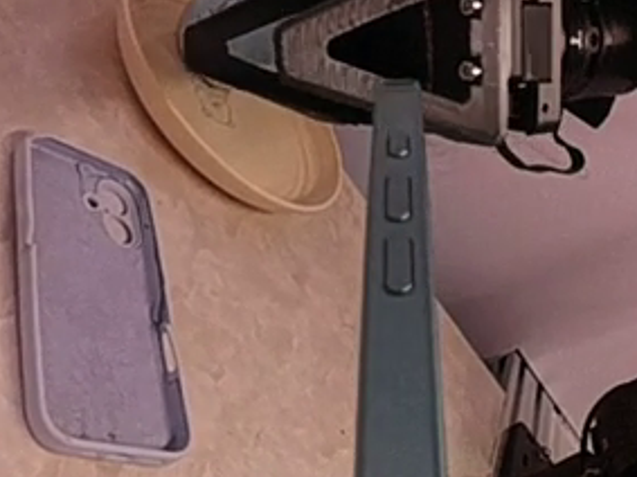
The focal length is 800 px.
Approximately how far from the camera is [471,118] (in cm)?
25.3

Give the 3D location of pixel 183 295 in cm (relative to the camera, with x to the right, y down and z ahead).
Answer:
(-6.7, 2.8, 39.1)

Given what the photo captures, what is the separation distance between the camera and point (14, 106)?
1.179 ft

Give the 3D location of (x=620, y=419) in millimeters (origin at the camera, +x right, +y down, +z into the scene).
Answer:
(194, 118, 481)

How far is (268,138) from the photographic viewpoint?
545 mm

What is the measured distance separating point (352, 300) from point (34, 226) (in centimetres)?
25.4

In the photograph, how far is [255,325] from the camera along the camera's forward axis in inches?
16.74

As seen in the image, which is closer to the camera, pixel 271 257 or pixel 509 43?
pixel 509 43

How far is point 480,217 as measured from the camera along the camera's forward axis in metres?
0.696

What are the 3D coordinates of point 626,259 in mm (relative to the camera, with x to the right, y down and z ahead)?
(272, 18, 667)

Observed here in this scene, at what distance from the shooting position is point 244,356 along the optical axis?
0.402m

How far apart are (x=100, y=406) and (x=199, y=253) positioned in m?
0.134

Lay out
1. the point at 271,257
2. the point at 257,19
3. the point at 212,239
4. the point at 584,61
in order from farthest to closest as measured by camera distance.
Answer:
the point at 271,257
the point at 212,239
the point at 584,61
the point at 257,19

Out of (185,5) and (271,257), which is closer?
(271,257)

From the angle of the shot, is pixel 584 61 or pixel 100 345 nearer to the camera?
pixel 584 61

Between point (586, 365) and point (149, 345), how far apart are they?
49.6 cm

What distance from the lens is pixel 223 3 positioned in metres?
0.478

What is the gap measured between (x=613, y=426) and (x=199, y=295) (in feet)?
0.919

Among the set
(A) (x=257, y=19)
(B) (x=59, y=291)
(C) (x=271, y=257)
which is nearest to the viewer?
(A) (x=257, y=19)

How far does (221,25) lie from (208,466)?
0.189 metres

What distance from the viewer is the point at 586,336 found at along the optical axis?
70.2 centimetres

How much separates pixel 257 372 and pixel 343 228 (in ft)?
0.646

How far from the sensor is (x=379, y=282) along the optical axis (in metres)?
0.107
